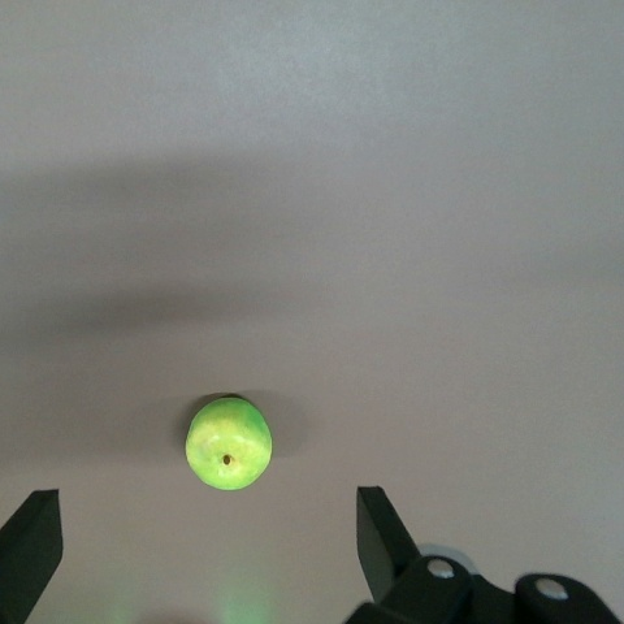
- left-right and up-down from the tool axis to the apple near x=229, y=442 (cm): right by 0.2, down by 8.8
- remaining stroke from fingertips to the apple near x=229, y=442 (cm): 27.7
